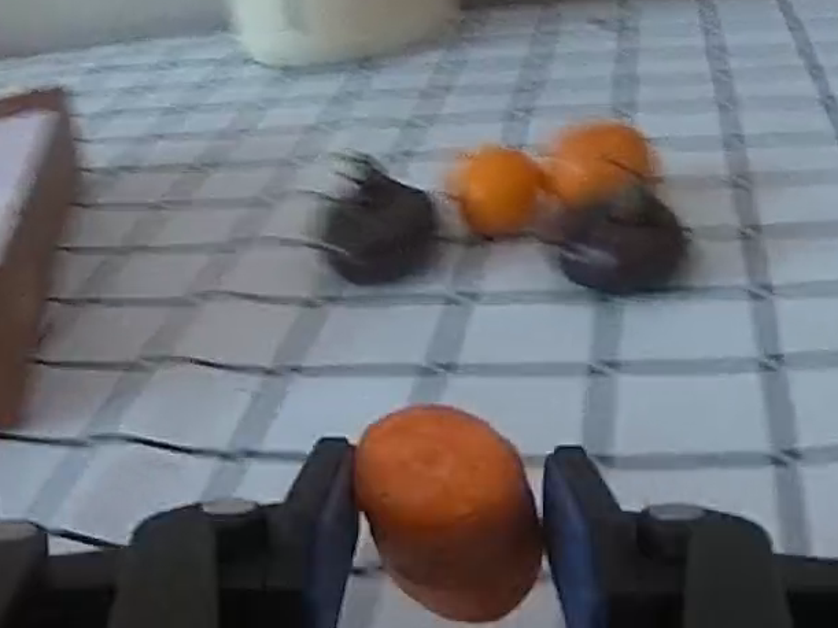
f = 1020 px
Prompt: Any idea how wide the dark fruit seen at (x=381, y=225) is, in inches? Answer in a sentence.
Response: Side to side, the width of the dark fruit seen at (x=381, y=225) is about 1.5 inches.

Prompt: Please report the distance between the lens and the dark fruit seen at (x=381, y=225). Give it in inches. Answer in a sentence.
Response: The distance between the lens and the dark fruit seen at (x=381, y=225) is 13.3 inches.

